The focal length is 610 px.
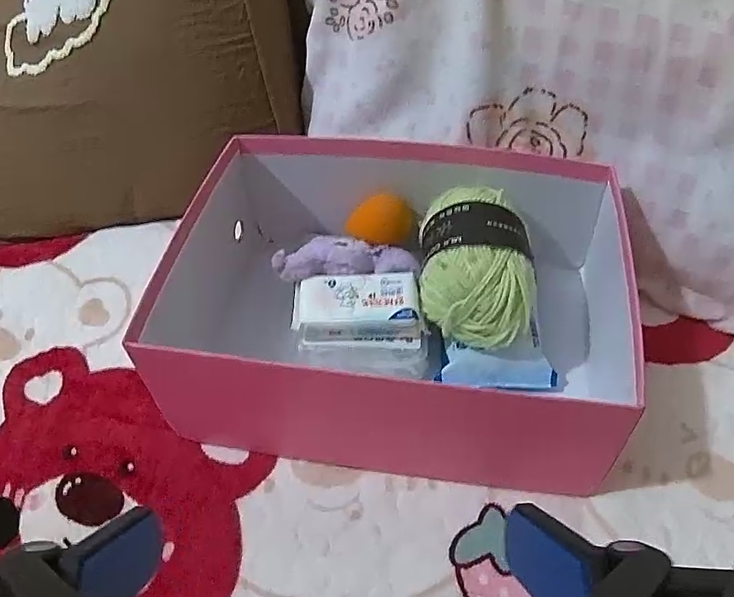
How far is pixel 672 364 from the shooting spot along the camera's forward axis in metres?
0.421

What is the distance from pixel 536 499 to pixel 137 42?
46.2 cm

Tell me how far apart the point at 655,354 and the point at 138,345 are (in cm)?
35.9

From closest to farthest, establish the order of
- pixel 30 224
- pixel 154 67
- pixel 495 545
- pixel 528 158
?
pixel 495 545
pixel 528 158
pixel 154 67
pixel 30 224

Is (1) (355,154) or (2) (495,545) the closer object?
(2) (495,545)

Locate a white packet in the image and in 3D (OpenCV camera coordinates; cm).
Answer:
(359, 304), at (-0.5, 0.4, 40.3)

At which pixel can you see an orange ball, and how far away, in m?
(381, 215), 0.454 m

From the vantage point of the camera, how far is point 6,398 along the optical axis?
43.0 centimetres

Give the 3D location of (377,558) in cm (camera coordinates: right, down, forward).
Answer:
(0.7, 15.3, 34.2)

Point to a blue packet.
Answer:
(498, 372)

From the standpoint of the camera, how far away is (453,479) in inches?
14.48

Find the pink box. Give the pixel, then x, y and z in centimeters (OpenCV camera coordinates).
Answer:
(377, 415), at (0.6, 6.2, 32.5)

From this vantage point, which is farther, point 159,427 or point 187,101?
point 187,101

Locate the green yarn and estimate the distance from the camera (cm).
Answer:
(477, 279), 37.5 cm

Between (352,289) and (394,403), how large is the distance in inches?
4.63

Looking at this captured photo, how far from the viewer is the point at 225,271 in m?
0.465

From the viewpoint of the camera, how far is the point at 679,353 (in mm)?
427

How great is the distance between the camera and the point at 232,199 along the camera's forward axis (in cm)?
46.4

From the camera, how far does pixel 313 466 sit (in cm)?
38.7

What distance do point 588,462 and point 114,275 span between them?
40.8cm

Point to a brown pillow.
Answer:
(45, 115)

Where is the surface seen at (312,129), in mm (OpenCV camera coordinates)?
(-46, -148, 522)

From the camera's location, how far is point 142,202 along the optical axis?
53.0cm
